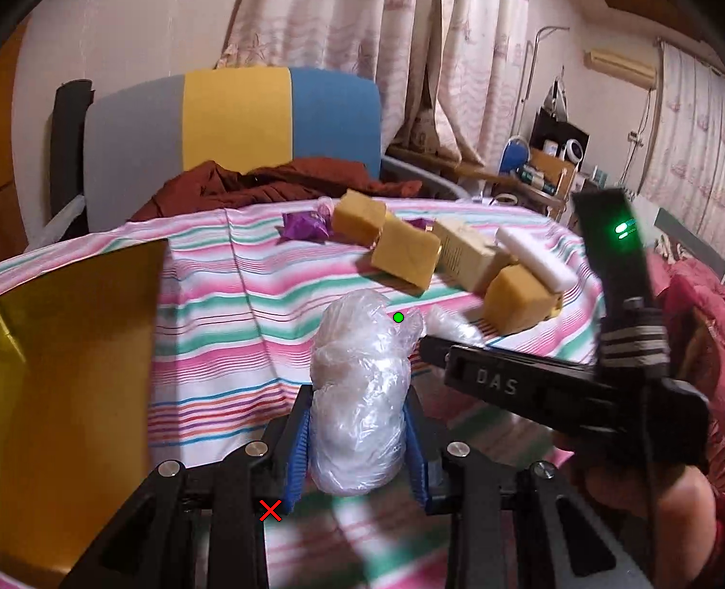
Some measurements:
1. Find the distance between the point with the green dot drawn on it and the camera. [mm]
It's 253 mm away.
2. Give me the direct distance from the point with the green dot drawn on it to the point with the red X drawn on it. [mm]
About 206 mm.
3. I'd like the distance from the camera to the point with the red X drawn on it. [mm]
Depth: 57 mm.
